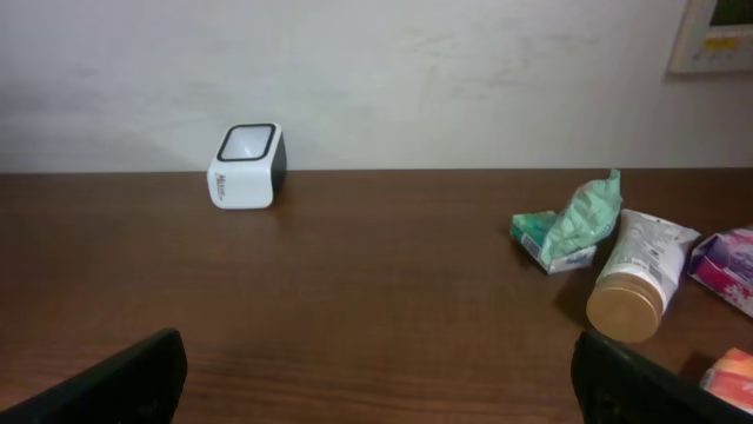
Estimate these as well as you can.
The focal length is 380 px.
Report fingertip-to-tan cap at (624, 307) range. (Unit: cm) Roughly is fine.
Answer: 28
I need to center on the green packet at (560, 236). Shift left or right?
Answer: right
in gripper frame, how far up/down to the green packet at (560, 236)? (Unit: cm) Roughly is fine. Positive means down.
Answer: 10
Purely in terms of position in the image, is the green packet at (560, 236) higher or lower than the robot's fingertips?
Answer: higher
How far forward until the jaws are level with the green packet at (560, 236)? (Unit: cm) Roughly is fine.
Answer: 24
